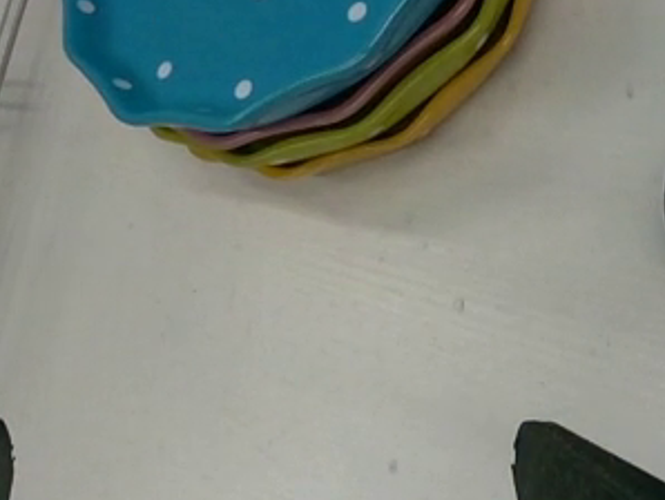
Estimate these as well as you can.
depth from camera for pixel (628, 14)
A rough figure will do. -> Around 324 mm
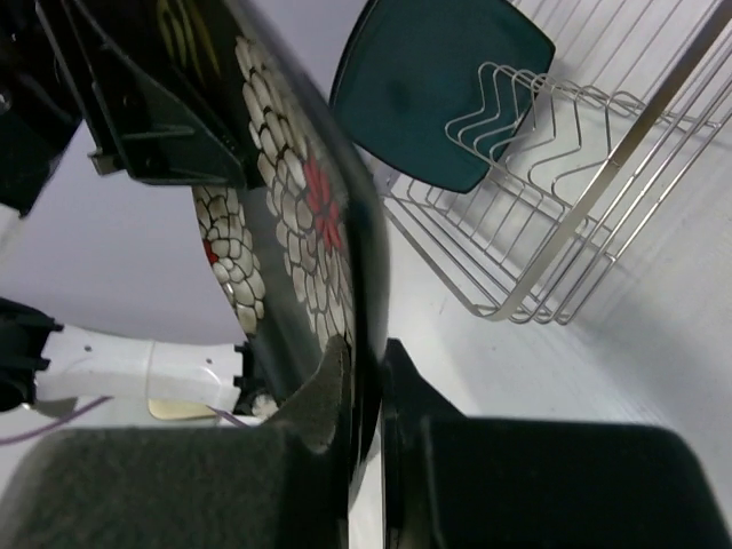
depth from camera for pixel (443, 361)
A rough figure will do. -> Around 487 mm
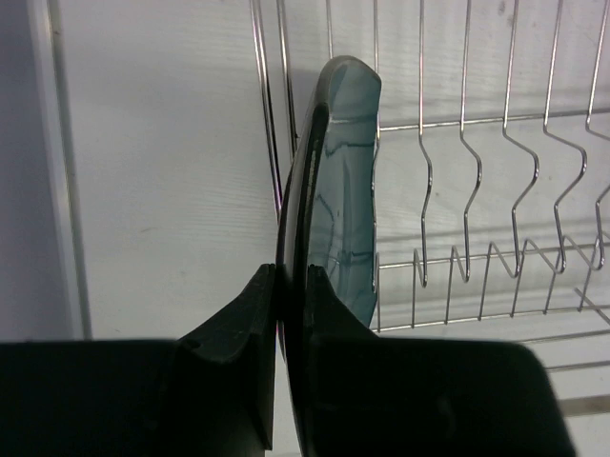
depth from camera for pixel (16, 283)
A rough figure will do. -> Around 300 mm
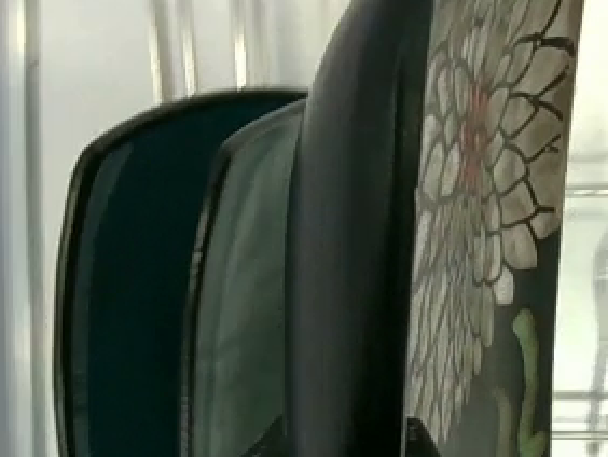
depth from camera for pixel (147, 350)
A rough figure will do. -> Around 211 mm
